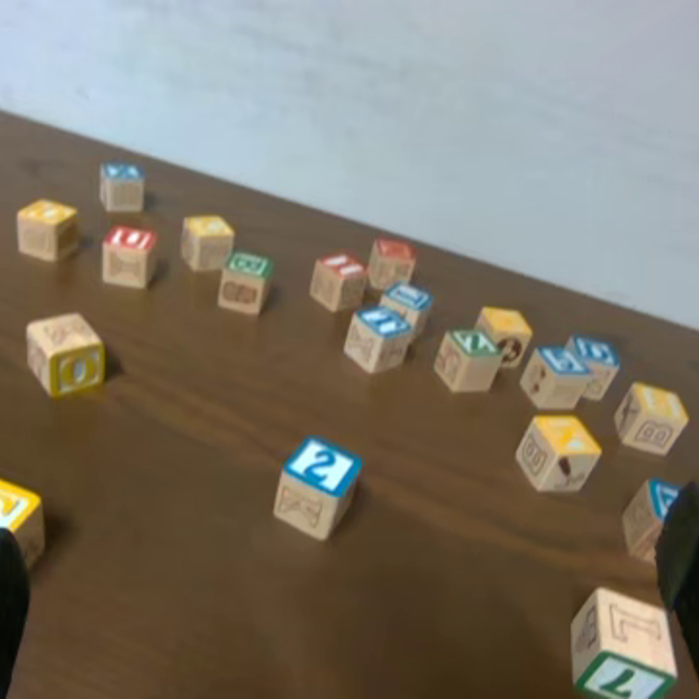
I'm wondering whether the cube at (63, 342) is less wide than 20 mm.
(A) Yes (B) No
B

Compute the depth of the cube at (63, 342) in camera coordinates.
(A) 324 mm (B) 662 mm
A

